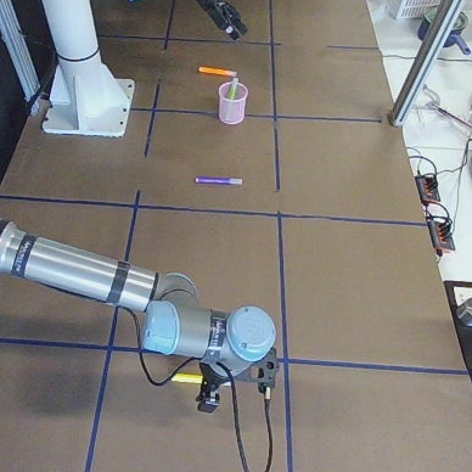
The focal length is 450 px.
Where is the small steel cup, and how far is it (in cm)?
(471, 313), 107.8 cm
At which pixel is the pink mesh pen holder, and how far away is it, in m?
(231, 104), 1.408 m
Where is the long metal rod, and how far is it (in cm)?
(450, 116), 159.1 cm
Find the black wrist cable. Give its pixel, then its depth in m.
(142, 369), 1.000 m
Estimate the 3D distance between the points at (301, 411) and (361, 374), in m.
0.165
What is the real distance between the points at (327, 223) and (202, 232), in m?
0.343
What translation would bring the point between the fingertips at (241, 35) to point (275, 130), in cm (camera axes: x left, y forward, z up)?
-12.3, 14.4, -24.2
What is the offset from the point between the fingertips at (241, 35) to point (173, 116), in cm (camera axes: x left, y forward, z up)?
20.3, 17.2, -18.9
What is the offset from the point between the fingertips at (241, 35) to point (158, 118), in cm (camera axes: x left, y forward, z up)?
25.0, 16.7, -19.8
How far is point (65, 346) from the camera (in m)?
1.024
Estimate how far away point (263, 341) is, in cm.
65.4
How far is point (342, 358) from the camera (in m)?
1.009
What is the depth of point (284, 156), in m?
1.365
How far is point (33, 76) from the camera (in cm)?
139.3
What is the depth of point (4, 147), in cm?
152.3
